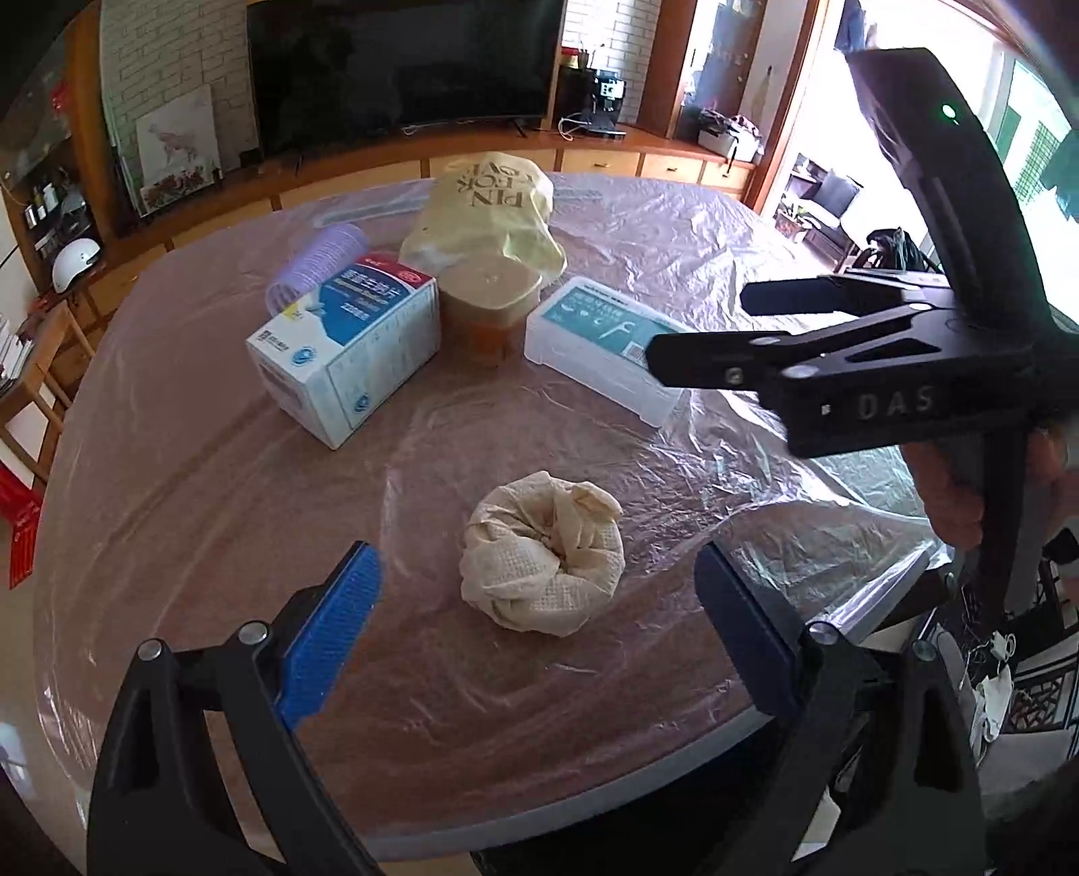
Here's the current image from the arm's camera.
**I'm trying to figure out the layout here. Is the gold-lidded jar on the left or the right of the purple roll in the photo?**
right

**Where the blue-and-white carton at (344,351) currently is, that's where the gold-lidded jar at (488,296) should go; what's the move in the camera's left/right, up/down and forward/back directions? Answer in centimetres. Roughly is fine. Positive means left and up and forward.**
(5, -3, -4)

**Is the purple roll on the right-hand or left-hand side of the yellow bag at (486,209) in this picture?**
left

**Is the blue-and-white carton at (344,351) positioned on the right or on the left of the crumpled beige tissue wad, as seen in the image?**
left

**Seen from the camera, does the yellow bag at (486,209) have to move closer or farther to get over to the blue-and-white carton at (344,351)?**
closer

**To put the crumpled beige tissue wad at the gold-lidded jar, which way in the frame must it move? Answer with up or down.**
up

